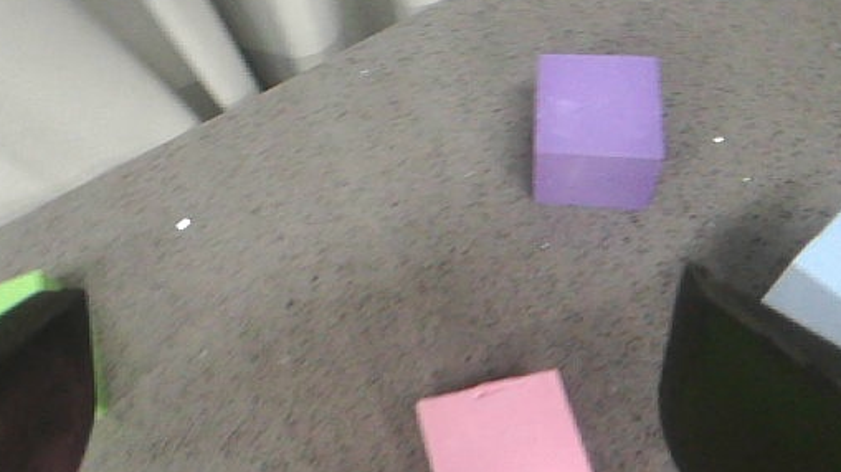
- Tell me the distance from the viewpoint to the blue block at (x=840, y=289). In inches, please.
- About 11.2 inches
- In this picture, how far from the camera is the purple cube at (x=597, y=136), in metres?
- About 0.391 metres
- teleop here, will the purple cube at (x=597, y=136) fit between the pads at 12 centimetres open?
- Yes
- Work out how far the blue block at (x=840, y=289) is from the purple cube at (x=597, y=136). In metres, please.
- About 0.132 metres
